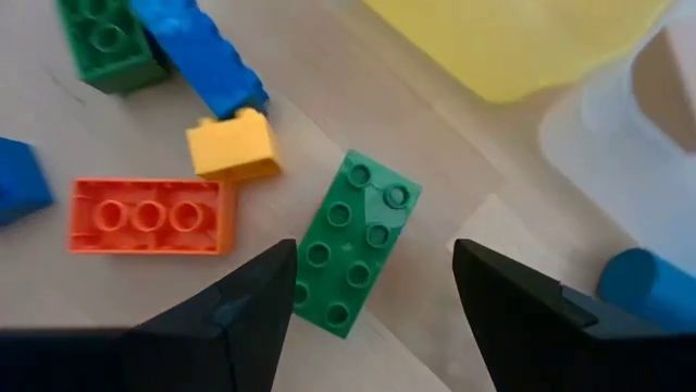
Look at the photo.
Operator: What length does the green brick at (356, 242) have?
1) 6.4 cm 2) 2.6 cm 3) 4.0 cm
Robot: 1
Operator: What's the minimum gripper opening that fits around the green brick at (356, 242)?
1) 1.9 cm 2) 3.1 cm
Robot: 2
